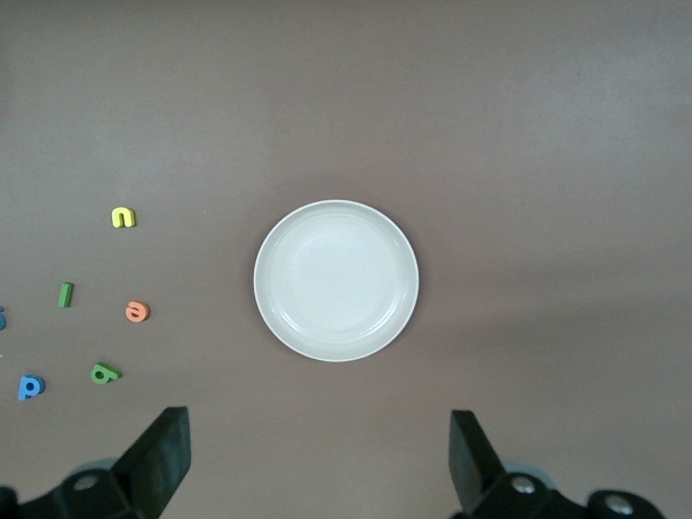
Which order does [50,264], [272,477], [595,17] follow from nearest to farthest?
[595,17]
[50,264]
[272,477]

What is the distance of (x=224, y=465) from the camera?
23.40 inches

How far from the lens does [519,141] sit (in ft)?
1.738

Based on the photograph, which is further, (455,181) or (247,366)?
(247,366)

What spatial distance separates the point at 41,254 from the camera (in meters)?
0.556

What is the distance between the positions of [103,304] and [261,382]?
8.80 inches

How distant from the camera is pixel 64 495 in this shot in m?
0.102

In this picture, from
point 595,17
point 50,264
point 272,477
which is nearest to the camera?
point 595,17

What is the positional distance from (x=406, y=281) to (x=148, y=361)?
13.71 inches

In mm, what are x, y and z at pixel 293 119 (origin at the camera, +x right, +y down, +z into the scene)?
(-63, -168, 529)

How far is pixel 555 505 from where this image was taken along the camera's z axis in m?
0.100

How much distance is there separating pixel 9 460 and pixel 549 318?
738 mm

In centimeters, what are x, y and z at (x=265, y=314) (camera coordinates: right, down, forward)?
(-9.7, 6.8, 54.1)

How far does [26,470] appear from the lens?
599 mm

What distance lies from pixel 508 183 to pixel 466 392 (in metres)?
0.273

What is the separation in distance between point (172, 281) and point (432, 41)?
1.413 feet

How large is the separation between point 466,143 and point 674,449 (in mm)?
497

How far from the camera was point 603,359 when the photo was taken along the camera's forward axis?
0.567 m

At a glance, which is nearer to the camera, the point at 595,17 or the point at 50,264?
the point at 595,17

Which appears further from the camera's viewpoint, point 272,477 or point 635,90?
point 272,477

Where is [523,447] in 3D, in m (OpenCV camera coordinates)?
(0.237, 0.252, 0.585)

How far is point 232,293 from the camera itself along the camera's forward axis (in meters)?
0.560

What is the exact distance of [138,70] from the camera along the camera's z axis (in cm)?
52.3
